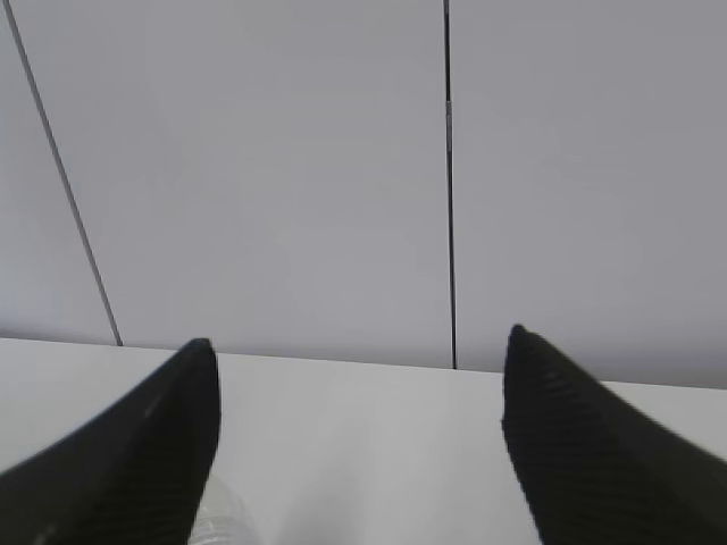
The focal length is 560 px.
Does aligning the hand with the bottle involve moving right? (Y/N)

N

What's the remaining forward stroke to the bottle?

The remaining forward travel before the fingers are even with the bottle is 8.7 cm.

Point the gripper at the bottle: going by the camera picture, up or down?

In the wrist camera image, pointing straight at the bottle requires the gripper to move down.

